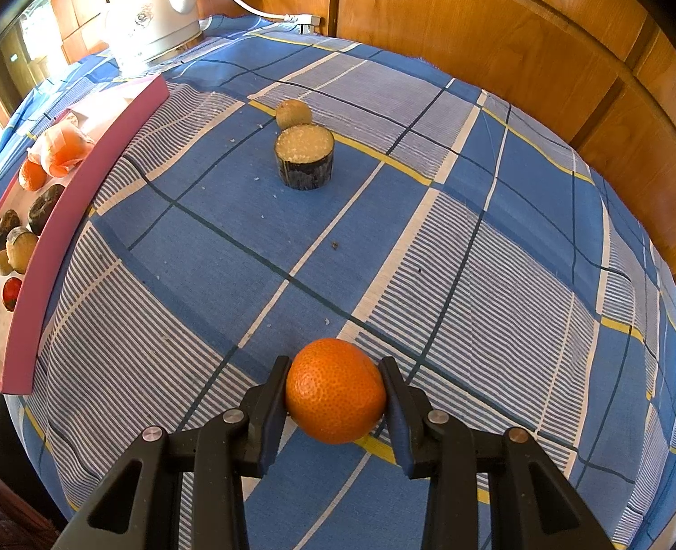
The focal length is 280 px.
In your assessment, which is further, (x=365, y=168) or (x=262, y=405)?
(x=365, y=168)

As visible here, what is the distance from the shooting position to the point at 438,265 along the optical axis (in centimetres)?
14.8

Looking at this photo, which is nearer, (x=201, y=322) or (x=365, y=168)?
(x=201, y=322)

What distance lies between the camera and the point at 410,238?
15.4 cm

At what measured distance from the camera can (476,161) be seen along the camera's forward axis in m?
0.188

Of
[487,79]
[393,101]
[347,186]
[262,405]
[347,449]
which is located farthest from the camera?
[487,79]

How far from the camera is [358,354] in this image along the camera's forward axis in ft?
0.327

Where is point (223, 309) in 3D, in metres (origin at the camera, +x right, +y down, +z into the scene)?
(-0.057, 0.017, 0.128)

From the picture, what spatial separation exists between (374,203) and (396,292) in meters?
0.057

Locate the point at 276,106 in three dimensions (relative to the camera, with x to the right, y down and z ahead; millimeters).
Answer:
(-50, -140, 195)

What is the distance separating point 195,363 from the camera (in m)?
0.116

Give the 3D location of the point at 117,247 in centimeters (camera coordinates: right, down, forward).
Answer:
(-13.6, -1.9, 13.1)

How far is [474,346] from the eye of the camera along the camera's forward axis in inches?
5.14

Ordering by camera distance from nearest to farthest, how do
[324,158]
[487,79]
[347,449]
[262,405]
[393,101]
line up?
1. [262,405]
2. [347,449]
3. [324,158]
4. [393,101]
5. [487,79]

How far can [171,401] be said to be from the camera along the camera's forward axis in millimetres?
106

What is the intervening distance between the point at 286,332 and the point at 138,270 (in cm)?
9.7

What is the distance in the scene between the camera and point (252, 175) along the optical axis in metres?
0.164

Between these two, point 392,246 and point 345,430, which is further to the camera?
point 392,246

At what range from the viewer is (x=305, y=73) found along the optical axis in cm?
22.4

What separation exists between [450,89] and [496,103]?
60 millimetres

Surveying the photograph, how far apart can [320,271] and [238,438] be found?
0.299 feet

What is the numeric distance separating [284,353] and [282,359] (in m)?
0.015

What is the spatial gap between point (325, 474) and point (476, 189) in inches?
7.81
